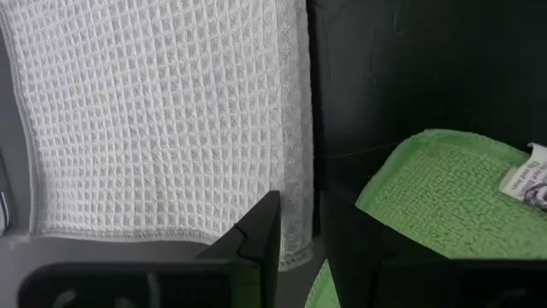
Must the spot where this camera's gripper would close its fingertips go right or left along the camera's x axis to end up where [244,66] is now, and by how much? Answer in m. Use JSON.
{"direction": "left", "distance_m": 0.024}

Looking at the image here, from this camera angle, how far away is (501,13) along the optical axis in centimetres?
9.4

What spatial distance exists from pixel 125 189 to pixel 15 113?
128 mm

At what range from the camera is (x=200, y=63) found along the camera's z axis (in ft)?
0.426

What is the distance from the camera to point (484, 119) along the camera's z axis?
101 millimetres

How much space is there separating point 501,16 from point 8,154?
330 mm

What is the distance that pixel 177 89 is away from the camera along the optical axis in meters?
0.140

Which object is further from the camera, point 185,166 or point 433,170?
point 185,166

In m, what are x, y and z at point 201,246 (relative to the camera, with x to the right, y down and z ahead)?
(-0.044, 0.053, 0.163)

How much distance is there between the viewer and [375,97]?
0.115 m

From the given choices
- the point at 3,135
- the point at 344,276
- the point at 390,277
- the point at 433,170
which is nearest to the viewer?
the point at 390,277

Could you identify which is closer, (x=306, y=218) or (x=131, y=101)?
(x=306, y=218)

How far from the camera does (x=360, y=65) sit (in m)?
0.115

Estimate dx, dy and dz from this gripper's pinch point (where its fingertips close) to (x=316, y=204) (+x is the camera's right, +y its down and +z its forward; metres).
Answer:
(0.009, 0.003, 0.020)

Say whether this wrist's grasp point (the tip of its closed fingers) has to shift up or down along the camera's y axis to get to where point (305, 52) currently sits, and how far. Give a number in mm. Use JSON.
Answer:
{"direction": "up", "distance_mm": 62}

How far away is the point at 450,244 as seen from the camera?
0.349 feet

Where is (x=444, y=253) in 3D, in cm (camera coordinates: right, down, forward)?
(6.7, 3.8, 10.8)

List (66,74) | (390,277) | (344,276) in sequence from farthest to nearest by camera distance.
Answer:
(66,74)
(344,276)
(390,277)

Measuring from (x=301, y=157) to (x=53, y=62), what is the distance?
0.544 feet

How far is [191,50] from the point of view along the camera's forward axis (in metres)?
0.132

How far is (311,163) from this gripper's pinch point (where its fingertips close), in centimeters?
2.1

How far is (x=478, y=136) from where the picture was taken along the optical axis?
3.84 inches

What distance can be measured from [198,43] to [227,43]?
0.015 m

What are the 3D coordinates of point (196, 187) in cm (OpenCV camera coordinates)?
(-4.2, 1.7, 14.7)

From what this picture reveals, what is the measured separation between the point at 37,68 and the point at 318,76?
0.587 ft

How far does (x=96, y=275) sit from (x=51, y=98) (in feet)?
0.633

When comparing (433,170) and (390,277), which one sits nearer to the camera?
(390,277)
